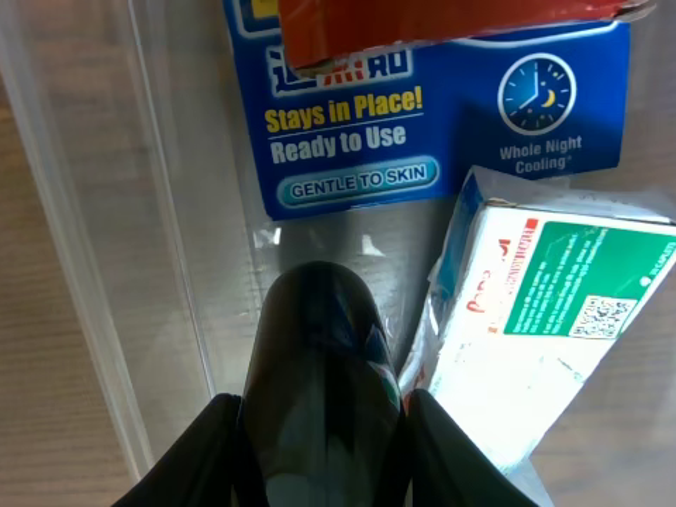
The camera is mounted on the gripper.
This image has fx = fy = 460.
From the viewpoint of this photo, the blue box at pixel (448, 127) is 12 cm away.
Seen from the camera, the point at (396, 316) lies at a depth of 18 cm.
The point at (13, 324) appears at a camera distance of 17 cm.
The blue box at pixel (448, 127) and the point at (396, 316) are 8 cm apart.
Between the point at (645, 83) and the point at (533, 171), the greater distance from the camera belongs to the point at (645, 83).
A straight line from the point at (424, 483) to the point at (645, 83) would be 15 cm long.
